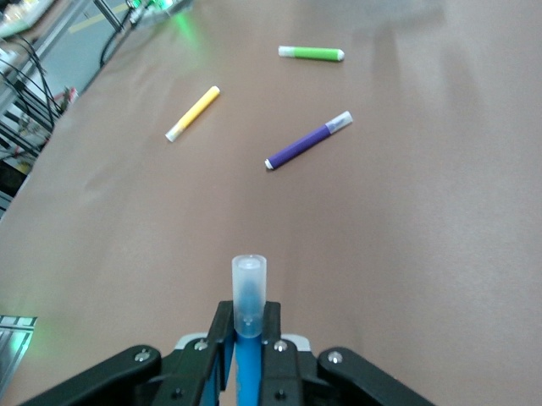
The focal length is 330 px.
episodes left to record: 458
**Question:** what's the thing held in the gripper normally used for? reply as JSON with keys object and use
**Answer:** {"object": "marker", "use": "drawing or writing"}

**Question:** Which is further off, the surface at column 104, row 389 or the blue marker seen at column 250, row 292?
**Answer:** the blue marker seen at column 250, row 292

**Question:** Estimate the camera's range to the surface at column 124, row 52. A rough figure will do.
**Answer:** about 0.91 meters

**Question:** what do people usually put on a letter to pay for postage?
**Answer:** a stamp

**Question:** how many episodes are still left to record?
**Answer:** 458 episodes

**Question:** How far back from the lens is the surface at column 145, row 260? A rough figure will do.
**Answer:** about 0.45 meters

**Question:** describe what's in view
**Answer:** A black gripper holds a blue marker with a clear cap above a brown surface where green, yellow and purple markers lie scattered, with some cables and metal framing at the upper left.

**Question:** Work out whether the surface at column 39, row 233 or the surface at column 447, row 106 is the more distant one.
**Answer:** the surface at column 39, row 233

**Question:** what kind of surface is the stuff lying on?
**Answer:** a plain brown tabletop

